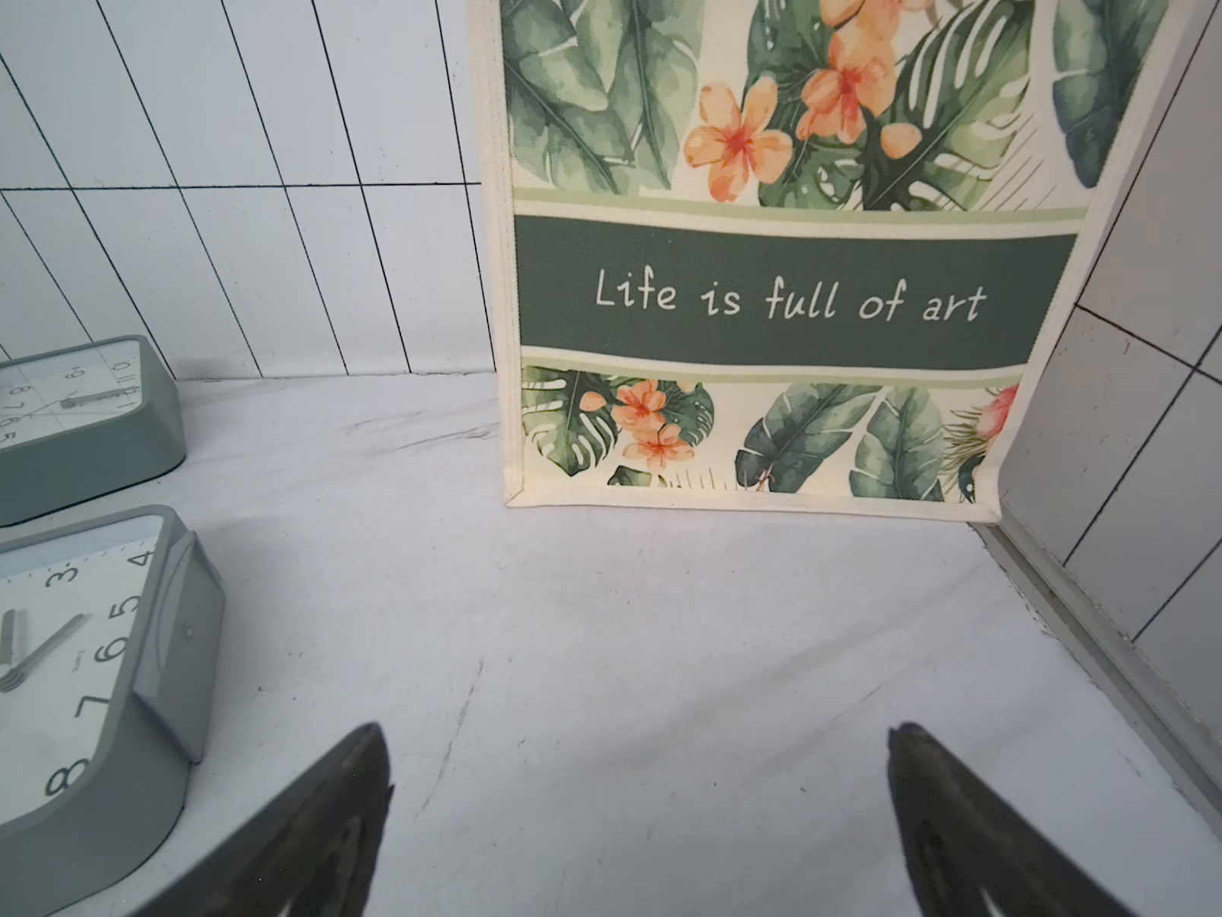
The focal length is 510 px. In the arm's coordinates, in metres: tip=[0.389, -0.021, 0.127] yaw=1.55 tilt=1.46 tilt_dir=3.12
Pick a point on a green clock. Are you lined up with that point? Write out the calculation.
Green clock: pixel (70, 619)
Spot straight below the gripper: below the image
Error right in the image ≈ -0.238 m
Error up in the image ≈ 0.090 m
Image right, in the arm's axes = (cos(yaw), sin(yaw)) = (cos(1.55), sin(1.55)) = (0.021, 1.000)
Image up, in the arm's axes = (-sin(yaw), cos(yaw)) = (-1.000, 0.021)
Move = error right * image right + error up * image up = -0.238 * (0.021, 1.000) + 0.090 * (-1.000, 0.021) = (-0.095, -0.236) m
Target = tip + move = (0.389, -0.021) + (-0.095, -0.236) = (0.294, -0.257) m
Length of the move = sqrt((-0.095)^2 + (-0.236)^2) = 0.254 m
Lined up (within 0.02 m)? 0.254 >= 0.02, so no
